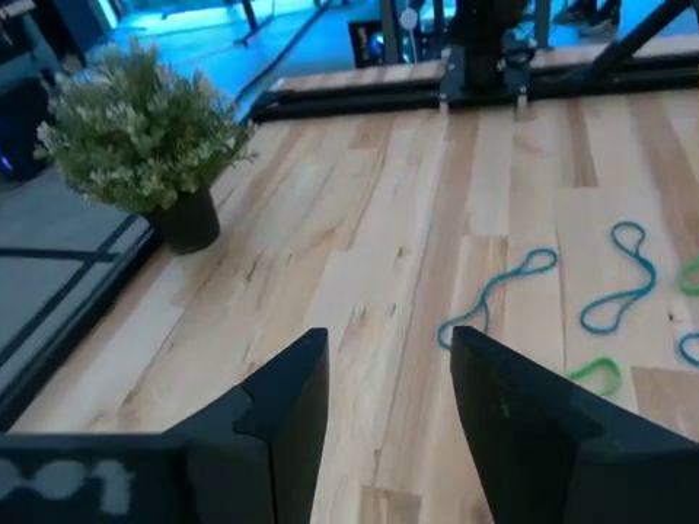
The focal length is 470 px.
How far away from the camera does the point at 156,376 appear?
41.7 cm

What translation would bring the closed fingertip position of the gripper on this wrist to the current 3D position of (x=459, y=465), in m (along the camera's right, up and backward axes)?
(0.061, -0.112, -0.196)

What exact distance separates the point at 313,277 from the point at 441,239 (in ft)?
0.44

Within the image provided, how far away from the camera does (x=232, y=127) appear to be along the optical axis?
18.75 inches

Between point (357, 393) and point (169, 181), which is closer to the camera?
point (357, 393)

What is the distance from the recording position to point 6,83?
10.656ft

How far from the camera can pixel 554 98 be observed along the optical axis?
65.7 centimetres

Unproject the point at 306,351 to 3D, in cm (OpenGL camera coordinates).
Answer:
(-0.8, -1.7, -9.1)

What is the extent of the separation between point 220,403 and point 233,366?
35.6 centimetres

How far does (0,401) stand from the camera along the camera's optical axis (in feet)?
1.34

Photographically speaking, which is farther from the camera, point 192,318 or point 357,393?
point 192,318

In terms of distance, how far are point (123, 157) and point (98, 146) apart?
0.96 inches

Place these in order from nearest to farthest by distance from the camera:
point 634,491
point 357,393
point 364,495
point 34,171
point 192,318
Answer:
point 634,491
point 364,495
point 357,393
point 192,318
point 34,171

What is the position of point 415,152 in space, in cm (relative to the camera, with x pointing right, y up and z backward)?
(8.7, 14.4, -62.1)

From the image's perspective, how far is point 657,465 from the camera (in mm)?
45

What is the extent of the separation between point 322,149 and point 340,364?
1.267 ft

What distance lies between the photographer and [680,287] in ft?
1.23

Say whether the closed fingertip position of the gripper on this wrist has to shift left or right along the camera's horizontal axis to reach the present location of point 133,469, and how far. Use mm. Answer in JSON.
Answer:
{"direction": "left", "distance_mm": 27}

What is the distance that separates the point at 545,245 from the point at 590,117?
0.26 m

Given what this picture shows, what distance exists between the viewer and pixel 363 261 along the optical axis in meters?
0.48

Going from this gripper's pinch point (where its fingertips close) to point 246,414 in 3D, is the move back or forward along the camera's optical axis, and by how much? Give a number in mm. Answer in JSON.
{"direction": "back", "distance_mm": 44}

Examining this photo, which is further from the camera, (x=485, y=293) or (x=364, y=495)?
(x=485, y=293)

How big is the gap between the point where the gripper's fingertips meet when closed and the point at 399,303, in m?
0.32

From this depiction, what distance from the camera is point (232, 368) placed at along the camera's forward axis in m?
0.41

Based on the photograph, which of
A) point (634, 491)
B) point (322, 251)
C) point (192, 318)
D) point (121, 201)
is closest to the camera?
point (634, 491)

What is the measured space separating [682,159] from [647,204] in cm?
9.3

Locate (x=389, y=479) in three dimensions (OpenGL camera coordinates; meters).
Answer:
(0.026, -0.143, -0.307)
